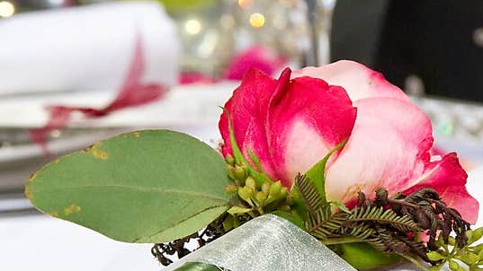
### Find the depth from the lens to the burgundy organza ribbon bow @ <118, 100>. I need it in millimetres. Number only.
885

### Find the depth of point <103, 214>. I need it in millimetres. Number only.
590

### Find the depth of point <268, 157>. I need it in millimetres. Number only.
595

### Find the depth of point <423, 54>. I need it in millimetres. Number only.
1192

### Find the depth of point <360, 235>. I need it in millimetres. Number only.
593

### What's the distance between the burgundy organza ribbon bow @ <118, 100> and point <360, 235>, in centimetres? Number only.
31

